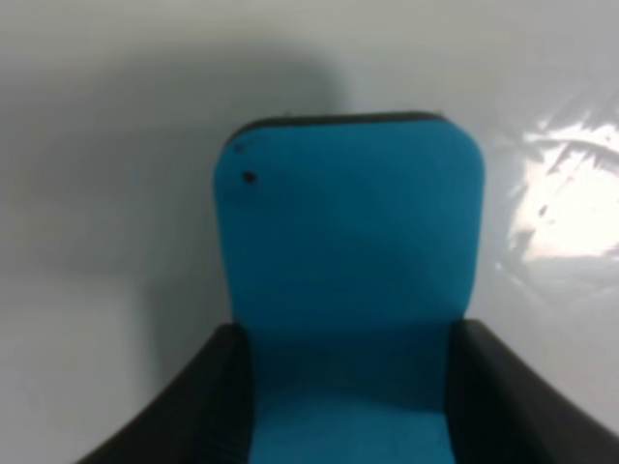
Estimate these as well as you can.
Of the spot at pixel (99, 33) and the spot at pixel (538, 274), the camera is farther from the spot at pixel (538, 274).
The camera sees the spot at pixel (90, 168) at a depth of 127 millimeters.
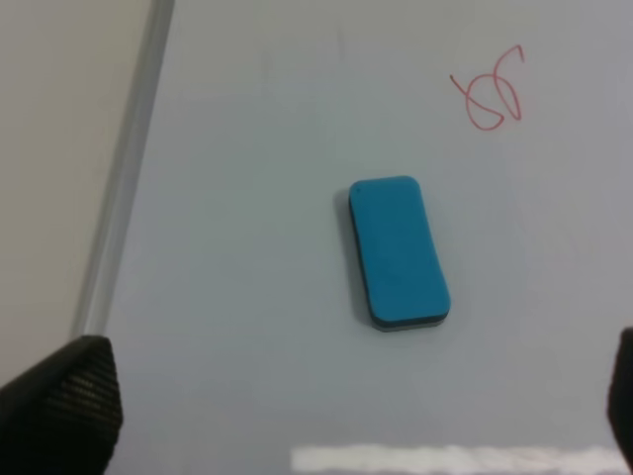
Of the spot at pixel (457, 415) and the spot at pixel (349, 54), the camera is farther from the spot at pixel (349, 54).
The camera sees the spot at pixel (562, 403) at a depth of 115 millimeters.
